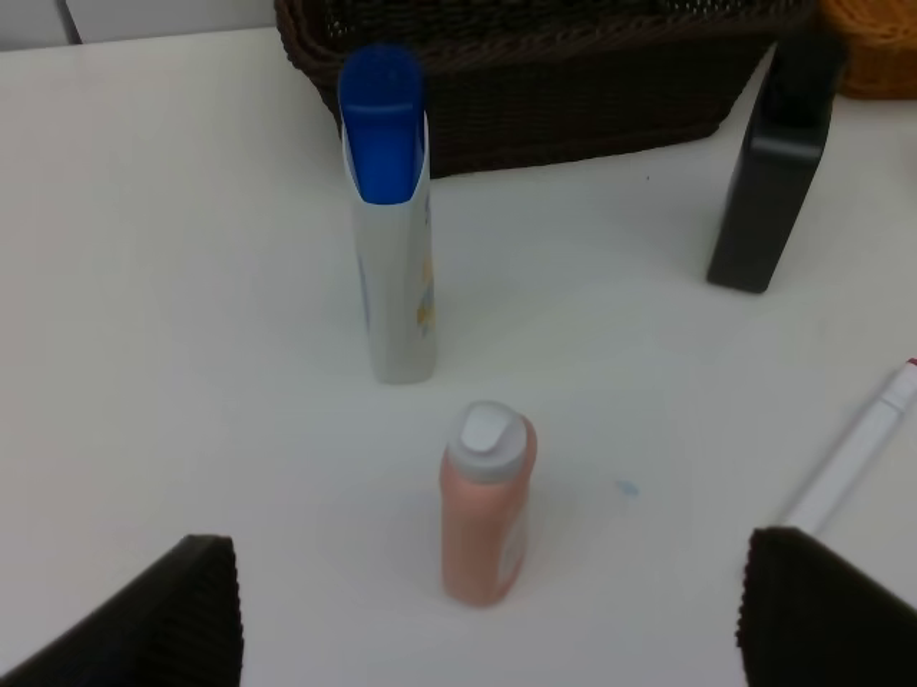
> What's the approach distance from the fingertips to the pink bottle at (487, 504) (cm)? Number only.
16.2
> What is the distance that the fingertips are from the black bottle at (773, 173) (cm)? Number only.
34.4
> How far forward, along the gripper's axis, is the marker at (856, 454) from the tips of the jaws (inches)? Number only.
10.6
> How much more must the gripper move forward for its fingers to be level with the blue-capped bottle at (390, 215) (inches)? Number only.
9.4
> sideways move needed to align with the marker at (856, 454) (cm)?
18.7 right
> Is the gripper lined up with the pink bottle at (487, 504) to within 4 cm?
No.
